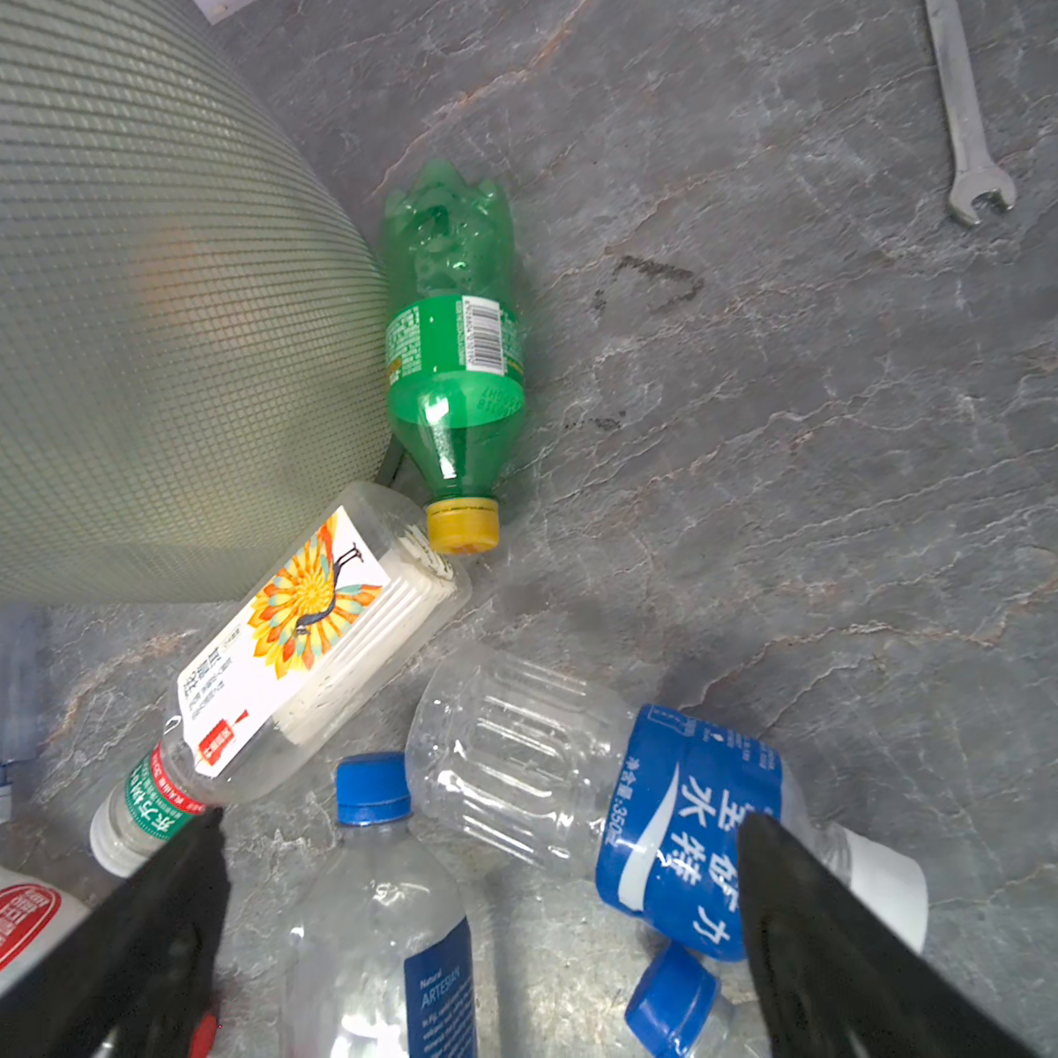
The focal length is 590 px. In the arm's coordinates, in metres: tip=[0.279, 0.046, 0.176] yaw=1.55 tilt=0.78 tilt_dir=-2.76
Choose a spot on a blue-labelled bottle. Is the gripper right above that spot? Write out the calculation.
Blue-labelled bottle: pixel (607, 791)
Where the gripper would land: (593, 752)
Error right in the image ≈ 0.004 m
Error up in the image ≈ -0.011 m
Image right, in the arm's axes = (cos(yaw), sin(yaw)) = (cos(1.55), sin(1.55)) = (0.021, 1.000)
Image up, in the arm's axes = (-sin(yaw), cos(yaw)) = (-1.000, 0.021)
Move = error right · image right + error up · image up = 0.004 · (0.021, 1.000) + (-0.011) · (-1.000, 0.021) = (0.011, 0.004) m
New position = tip + move = (0.279, 0.046) + (0.011, 0.004) = (0.290, 0.050) m
Distance to move = √(0.011² + 0.004²) = 0.012 m
Lined up (within 0.02 m)? 0.012 < 0.02, so yes
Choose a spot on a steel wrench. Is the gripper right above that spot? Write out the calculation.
Steel wrench: pixel (978, 178)
Where the gripper would land: (593, 752)
Error right in the image ≈ 0.154 m
Error up in the image ≈ 0.200 m
Image right, in the arm's axes = (cos(yaw), sin(yaw)) = (cos(1.55), sin(1.55)) = (0.021, 1.000)
Image up, in the arm's axes = (-sin(yaw), cos(yaw)) = (-1.000, 0.021)
Move = error right · image right + error up · image up = 0.154 · (0.021, 1.000) + 0.200 · (-1.000, 0.021) = (-0.197, 0.158) m
New position = tip + move = (0.279, 0.046) + (-0.197, 0.158) = (0.082, 0.204) m
Distance to move = √((-0.197)² + 0.158²) = 0.253 m
Lined up (within 0.02 m)? 0.253 ≥ 0.02, so no
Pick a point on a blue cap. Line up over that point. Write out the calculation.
Blue cap: pixel (373, 795)
Where the gripper would land: (593, 752)
Error right in the image ≈ -0.091 m
Error up in the image ≈ -0.021 m
Image right, in the arm's axes = (cos(yaw), sin(yaw)) = (cos(1.55), sin(1.55)) = (0.021, 1.000)
Image up, in the arm's axes = (-sin(yaw), cos(yaw)) = (-1.000, 0.021)
Move = error right · image right + error up · image up = -0.091 · (0.021, 1.000) + (-0.021) · (-1.000, 0.021) = (0.019, -0.091) m
New position = tip + move = (0.279, 0.046) + (0.019, -0.091) = (0.298, -0.045) m
Distance to move = √(0.019² + (-0.091)²) = 0.093 m
Lined up before moving (within 0.02 m)? 0.093 ≥ 0.02, so no
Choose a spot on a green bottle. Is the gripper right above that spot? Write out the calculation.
Green bottle: pixel (455, 358)
Where the gripper would land: (593, 752)
Error right in the image ≈ -0.048 m
Error up in the image ≈ 0.139 m
Image right, in the arm's axes = (cos(yaw), sin(yaw)) = (cos(1.55), sin(1.55)) = (0.021, 1.000)
Image up, in the arm's axes = (-sin(yaw), cos(yaw)) = (-1.000, 0.021)
Move = error right · image right + error up · image up = -0.048 · (0.021, 1.000) + 0.139 · (-1.000, 0.021) = (-0.140, -0.045) m
New position = tip + move = (0.279, 0.046) + (-0.140, -0.045) = (0.139, 0.001) m
Distance to move = √((-0.140)² + (-0.045)²) = 0.147 m
Lined up (within 0.02 m)? 0.147 ≥ 0.02, so no
